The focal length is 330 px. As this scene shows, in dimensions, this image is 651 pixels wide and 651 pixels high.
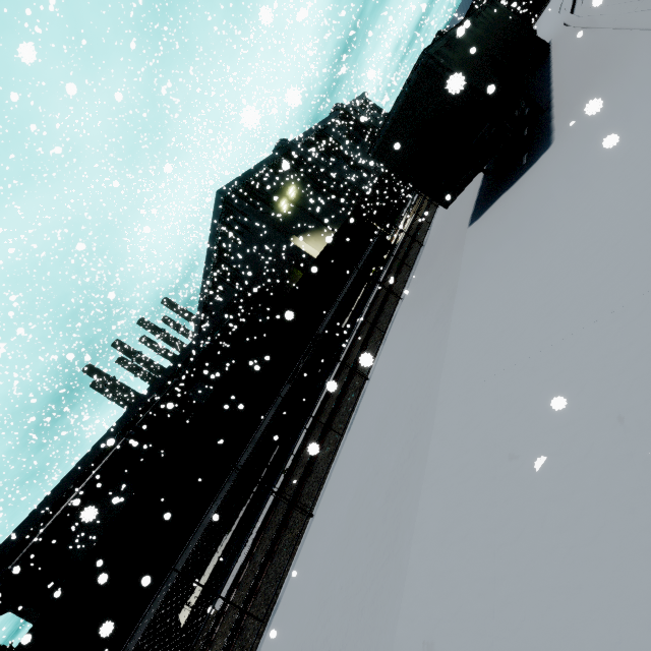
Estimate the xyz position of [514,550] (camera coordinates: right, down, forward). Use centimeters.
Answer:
(159, 190, 275)

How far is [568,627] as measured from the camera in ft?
7.00

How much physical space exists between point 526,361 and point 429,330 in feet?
15.1

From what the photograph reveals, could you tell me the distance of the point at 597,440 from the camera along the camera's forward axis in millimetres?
2658

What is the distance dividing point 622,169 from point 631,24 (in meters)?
6.39

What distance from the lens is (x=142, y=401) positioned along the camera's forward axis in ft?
90.4

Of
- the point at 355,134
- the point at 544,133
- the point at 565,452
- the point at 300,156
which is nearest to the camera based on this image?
the point at 565,452

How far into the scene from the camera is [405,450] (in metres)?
6.22

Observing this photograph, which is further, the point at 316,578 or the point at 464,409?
the point at 316,578

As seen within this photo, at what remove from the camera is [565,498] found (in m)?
2.63

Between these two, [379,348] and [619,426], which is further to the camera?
[379,348]

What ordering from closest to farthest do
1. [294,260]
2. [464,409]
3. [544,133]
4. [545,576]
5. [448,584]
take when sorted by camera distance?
[545,576]
[448,584]
[464,409]
[544,133]
[294,260]

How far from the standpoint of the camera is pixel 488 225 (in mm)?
8289

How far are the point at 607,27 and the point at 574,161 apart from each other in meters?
6.97

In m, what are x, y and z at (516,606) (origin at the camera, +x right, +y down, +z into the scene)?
(1.45, 2.14, 2.47)

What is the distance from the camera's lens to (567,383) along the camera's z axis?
328cm

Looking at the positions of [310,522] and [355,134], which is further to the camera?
[355,134]

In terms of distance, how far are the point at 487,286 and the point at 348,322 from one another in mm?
15102

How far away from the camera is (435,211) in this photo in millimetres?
17859

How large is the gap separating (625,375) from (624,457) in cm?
74

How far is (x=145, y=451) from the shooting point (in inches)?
1035

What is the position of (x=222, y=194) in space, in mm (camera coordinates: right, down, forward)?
(-9342, -11827, 29453)

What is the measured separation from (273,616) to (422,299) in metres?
9.01
